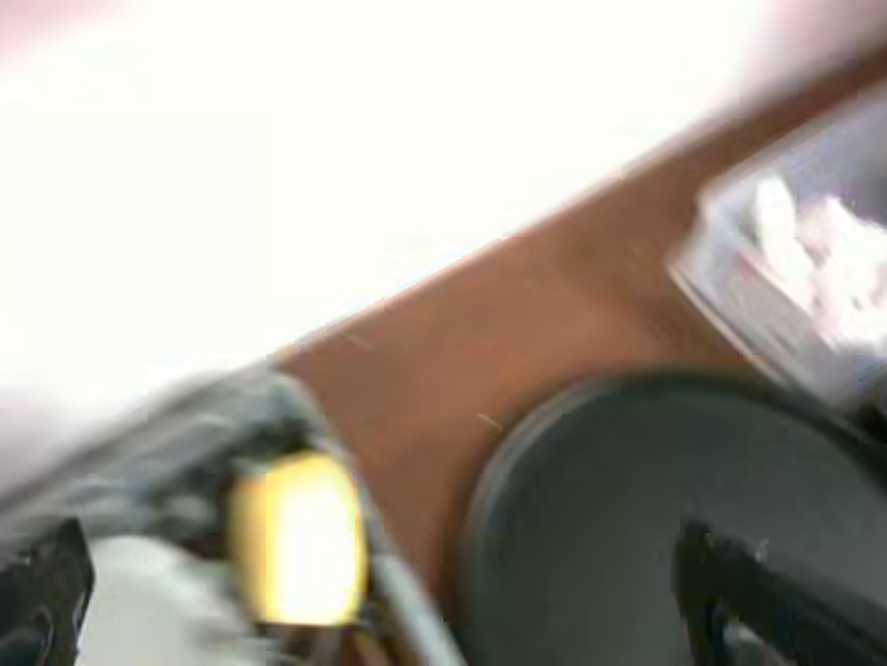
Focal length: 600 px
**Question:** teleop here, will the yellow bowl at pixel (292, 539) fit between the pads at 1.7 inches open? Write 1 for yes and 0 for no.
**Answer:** 0

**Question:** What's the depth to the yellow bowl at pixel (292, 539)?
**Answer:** 36.1 centimeters

